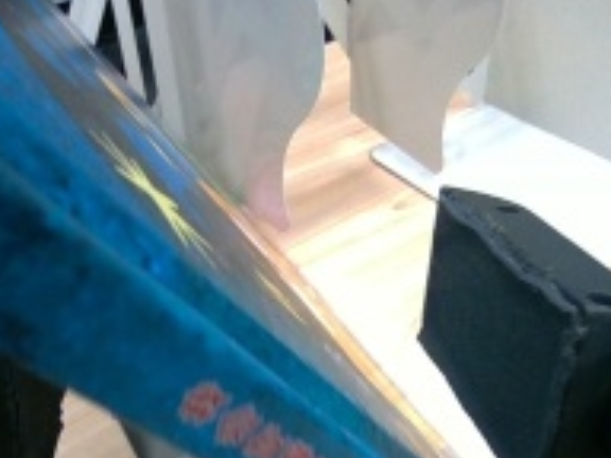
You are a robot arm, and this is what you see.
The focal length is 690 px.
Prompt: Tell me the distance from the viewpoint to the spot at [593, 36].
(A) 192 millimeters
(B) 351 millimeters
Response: (B)

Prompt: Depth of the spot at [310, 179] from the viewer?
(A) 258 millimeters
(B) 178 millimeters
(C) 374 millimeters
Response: (C)

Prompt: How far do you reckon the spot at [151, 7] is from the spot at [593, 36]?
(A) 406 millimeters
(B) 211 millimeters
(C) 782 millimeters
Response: (B)

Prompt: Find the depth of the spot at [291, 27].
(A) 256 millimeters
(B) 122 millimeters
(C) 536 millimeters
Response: (A)

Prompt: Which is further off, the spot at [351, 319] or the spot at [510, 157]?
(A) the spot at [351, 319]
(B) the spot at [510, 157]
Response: (B)

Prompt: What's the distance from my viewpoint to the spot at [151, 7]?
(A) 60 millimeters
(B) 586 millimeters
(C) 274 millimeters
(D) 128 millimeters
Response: (C)

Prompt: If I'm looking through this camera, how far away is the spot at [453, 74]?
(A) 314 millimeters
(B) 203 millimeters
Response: (A)

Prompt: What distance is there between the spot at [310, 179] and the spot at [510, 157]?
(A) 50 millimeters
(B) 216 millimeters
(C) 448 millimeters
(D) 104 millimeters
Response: (D)

